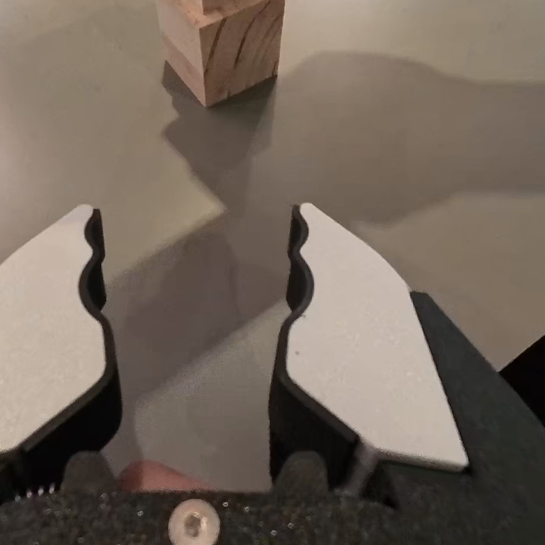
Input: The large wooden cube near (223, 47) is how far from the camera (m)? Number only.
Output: 0.20
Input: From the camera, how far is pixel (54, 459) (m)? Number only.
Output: 0.06
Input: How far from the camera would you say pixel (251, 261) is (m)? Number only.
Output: 0.19
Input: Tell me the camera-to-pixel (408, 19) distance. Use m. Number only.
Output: 0.27
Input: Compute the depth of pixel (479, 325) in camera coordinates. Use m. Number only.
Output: 0.19
